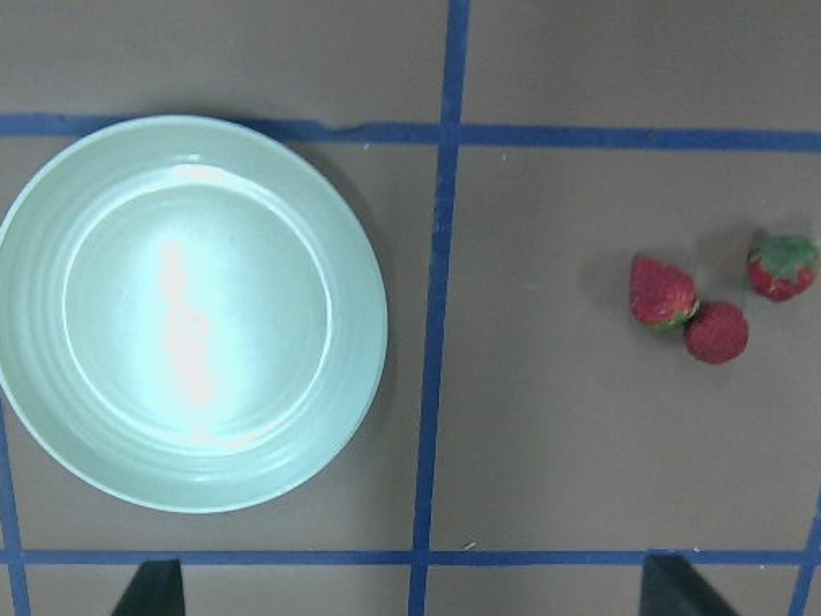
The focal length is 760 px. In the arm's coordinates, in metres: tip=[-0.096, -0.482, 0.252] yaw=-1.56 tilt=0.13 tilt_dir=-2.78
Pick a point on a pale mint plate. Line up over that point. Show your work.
Pale mint plate: pixel (186, 301)
Where the gripper would land: (368, 314)
Error right in the picture ≈ -0.093 m
Error up in the picture ≈ 0.006 m
Picture right, in the arm's axes = (cos(yaw), sin(yaw)) = (cos(-1.56), sin(-1.56)) = (0.011, -1.000)
Picture up, in the arm's axes = (-sin(yaw), cos(yaw)) = (1.000, 0.011)
Move = error right * picture right + error up * picture up = -0.093 * (0.011, -1.000) + 0.006 * (1.000, 0.011) = (0.005, 0.093) m
New position = tip + move = (-0.096, -0.482) + (0.005, 0.093) = (-0.091, -0.389) m
Distance to move = sqrt(0.005^2 + 0.093^2) = 0.093 m
Lined up before moving (within 0.02 m)? 0.093 >= 0.02, so no
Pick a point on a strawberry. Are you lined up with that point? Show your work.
Strawberry: pixel (782, 260)
Where the gripper would land: (368, 314)
Error right in the picture ≈ 0.204 m
Error up in the picture ≈ 0.024 m
Picture right, in the arm's axes = (cos(yaw), sin(yaw)) = (cos(-1.56), sin(-1.56)) = (0.011, -1.000)
Picture up, in the arm's axes = (-sin(yaw), cos(yaw)) = (1.000, 0.011)
Move = error right * picture right + error up * picture up = 0.204 * (0.011, -1.000) + 0.024 * (1.000, 0.011) = (0.026, -0.204) m
New position = tip + move = (-0.096, -0.482) + (0.026, -0.204) = (-0.070, -0.686) m
Distance to move = sqrt(0.026^2 + (-0.204)^2) = 0.206 m
Lined up (within 0.02 m)? 0.206 >= 0.02, so no
